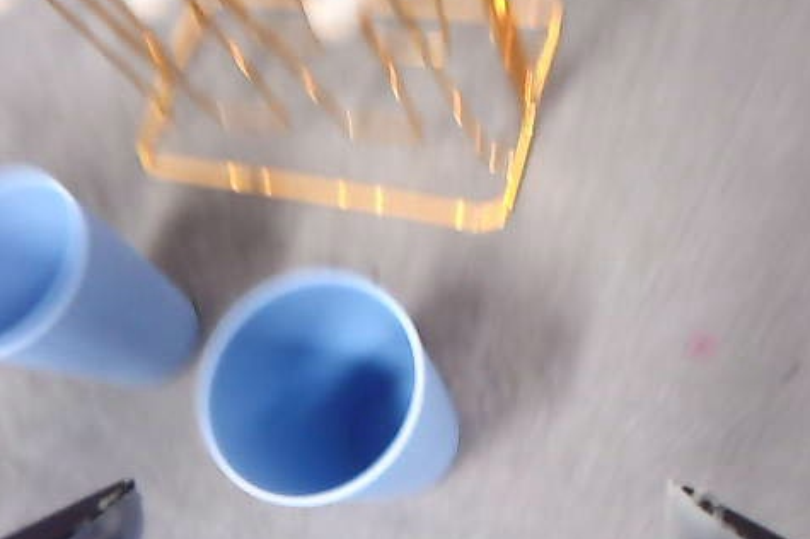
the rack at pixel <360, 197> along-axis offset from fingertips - 0.288 m
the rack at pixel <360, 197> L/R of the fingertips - left
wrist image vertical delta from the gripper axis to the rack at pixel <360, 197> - up by 0.004 m
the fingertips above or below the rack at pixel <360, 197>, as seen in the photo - below
